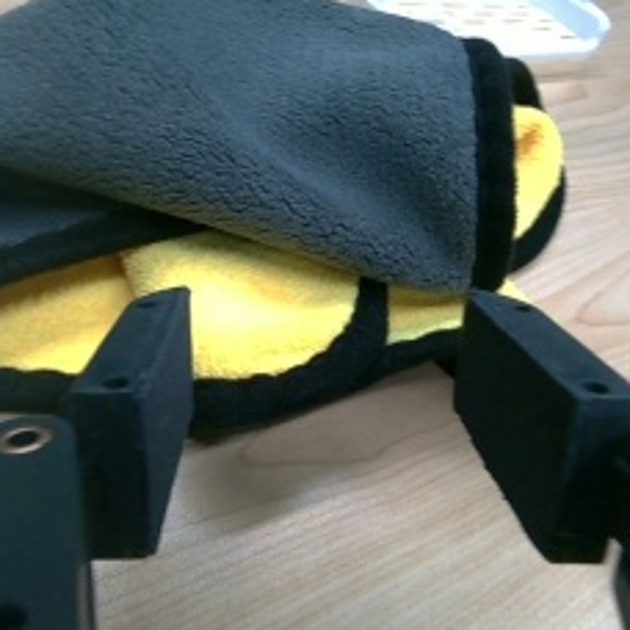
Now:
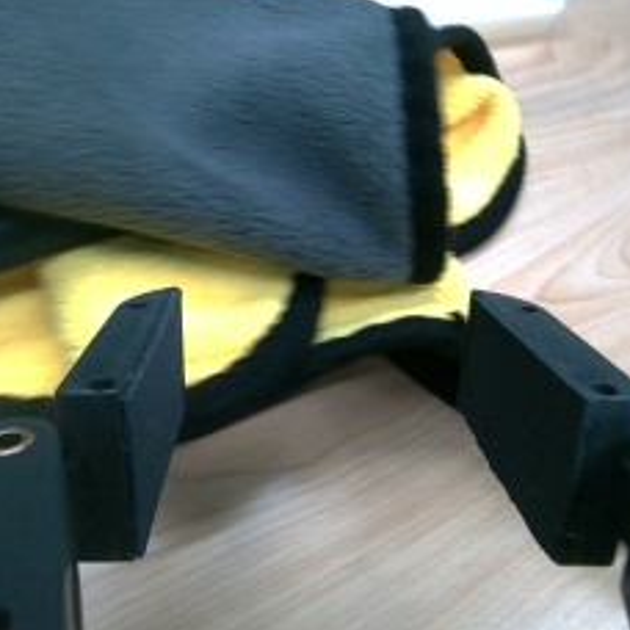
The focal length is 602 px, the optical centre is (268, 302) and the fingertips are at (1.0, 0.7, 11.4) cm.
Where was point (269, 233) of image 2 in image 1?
[347, 239]
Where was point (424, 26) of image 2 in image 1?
[498, 56]
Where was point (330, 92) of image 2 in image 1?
[409, 112]
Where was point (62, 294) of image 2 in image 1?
[145, 283]
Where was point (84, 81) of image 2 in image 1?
[188, 86]
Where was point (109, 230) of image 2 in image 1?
[196, 226]
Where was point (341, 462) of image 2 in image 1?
[398, 459]
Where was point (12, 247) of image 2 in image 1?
[105, 235]
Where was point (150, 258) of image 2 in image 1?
[229, 255]
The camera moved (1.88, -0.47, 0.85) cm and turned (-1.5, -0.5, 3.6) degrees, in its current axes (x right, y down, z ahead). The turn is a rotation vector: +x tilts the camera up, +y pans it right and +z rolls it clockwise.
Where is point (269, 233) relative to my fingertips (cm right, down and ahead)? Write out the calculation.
Match in image 1: (347, 239)
Lens distortion: small
Corrected for the turn = (347, 239) rotated by (1.5, 0.5, -3.6) degrees = (348, 218)
Disparity in x = 348 - 269 = 79 px
Pixels from centre = 348 - 268 = 80 px
Depth = (focal length × move right - pixels from centre × move ahead) / disparity = (602 × 1.88 - 80 × 0.85) / 79 = (1131.76 - 68) / 79 = 1063.76 / 79 = 13.5 cm
Right of the camera = (x - centre x) × depth / focal length = (269 - 268) × 13.5 / 602 = 0.0 cm
Down from the camera = (y - centre y) × depth / focal length = (233 - 302) × 13.5 / 602 = -1.5 cm
From the fingertips = (right, down, depth) - fingertips = (0.0, -1.5, 13.5) - (1.0, 0.7, 11.4) = (-1.0, -2.2, 2.1) cm
Would the fingertips close on that exact spot? no
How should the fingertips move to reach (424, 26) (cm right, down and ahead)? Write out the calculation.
Match in image 1: (498, 56)
Lens distortion: small
Corrected for the turn = (498, 56) rotated by (1.5, 0.5, -3.6) degrees = (490, 22)
Disparity in x = 490 - 424 = 66 px
Pixels from centre = 490 - 268 = 222 px
Depth = (focal length × move right - pixels from centre × move ahead) / disparity = (602 × 1.88 - 222 × 0.85) / 66 = (1131.76 - 188.7) / 66 = 943.06 / 66 = 14.3 cm
Right of the camera = (x - centre x) × depth / focal length = (424 - 268) × 14.3 / 602 = 3.7 cm
Down from the camera = (y - centre y) × depth / focal length = (26 - 302) × 14.3 / 602 = -6.6 cm
From the fingertips = (right, down, depth) - fingertips = (3.7, -6.6, 14.3) - (1.0, 0.7, 11.4) = (2.7, -7.3, 2.9) cm
Would the fingertips close on that exact spot? no
